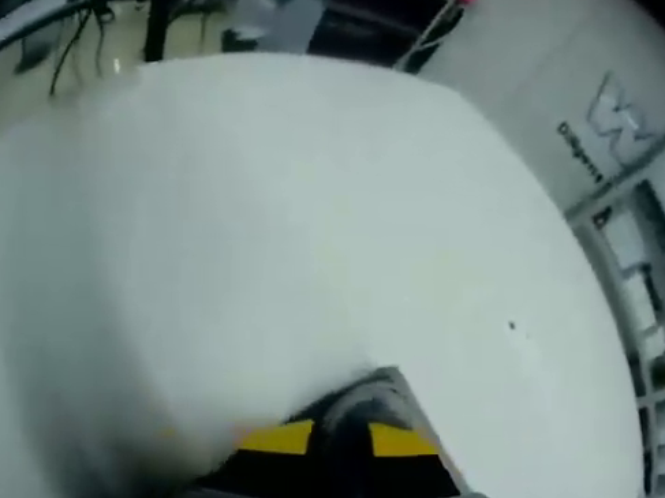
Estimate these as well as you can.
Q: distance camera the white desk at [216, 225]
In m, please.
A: 0.177 m
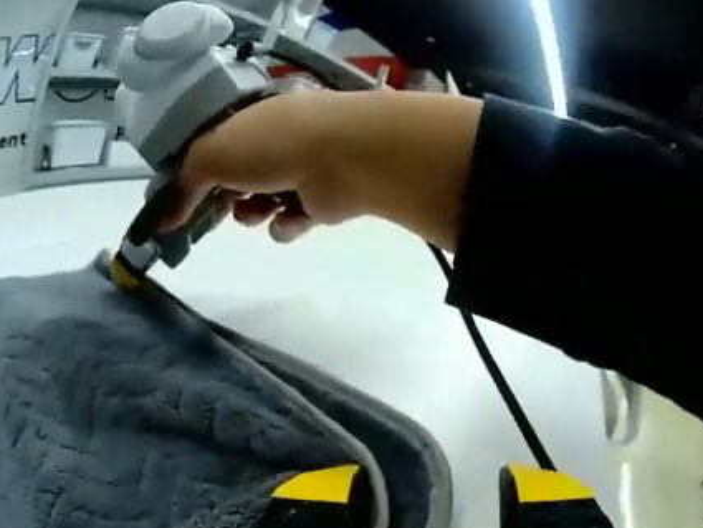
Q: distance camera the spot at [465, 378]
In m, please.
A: 0.233 m
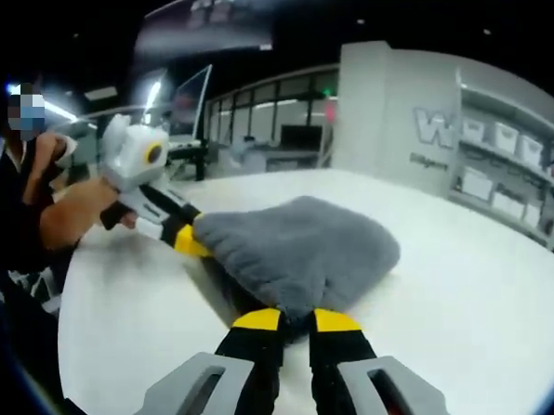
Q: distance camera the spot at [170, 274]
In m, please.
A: 0.205 m
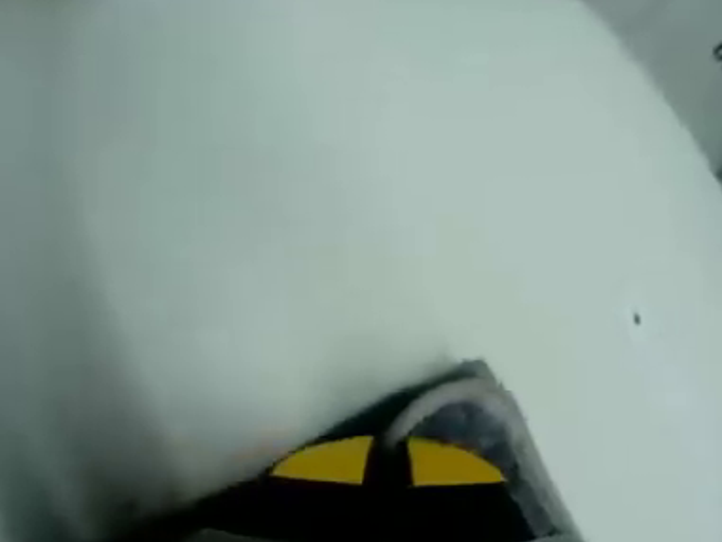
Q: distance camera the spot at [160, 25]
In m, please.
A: 0.206 m
